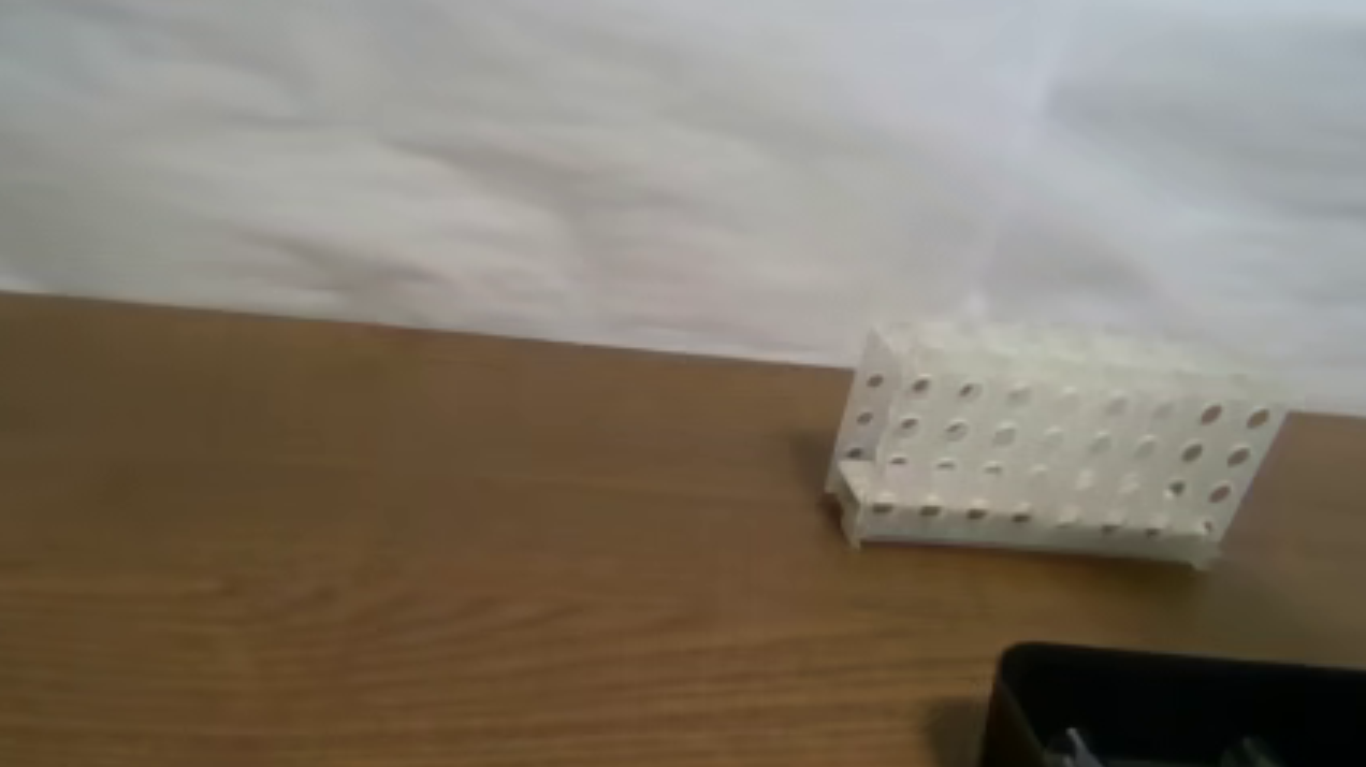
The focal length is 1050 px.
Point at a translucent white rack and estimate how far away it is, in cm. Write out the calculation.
Pixel: (1051, 439)
Edge pixels: (842, 428), (1263, 456)
Apparent span = √((1263 − 842)² + (456 − 428)²) = 422 px
Physical span ≈ 18.8 cm
Depth = focal length × physical span ÷ apparent span = 1050 × 18.8 ÷ 422 = 46.8 cm
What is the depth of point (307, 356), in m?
0.57
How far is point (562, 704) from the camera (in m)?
0.36
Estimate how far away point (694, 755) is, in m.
0.35
